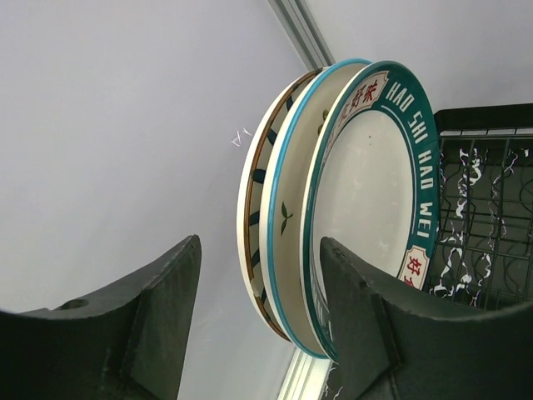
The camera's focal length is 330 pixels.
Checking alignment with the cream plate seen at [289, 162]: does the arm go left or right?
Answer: right
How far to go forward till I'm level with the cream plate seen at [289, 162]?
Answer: 3.7 centimeters
